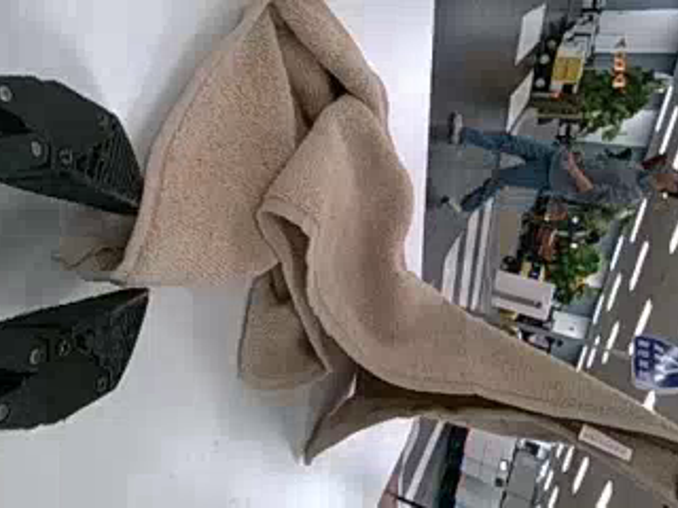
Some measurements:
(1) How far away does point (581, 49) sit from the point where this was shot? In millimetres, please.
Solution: around 7743 mm
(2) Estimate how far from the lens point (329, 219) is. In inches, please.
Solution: around 10.1 in
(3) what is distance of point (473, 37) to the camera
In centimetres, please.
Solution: around 388.3 cm
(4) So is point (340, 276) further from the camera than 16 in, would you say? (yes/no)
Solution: no
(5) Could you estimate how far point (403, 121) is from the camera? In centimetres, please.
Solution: around 48.8 cm
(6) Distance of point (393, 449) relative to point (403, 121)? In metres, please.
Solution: around 0.559 m
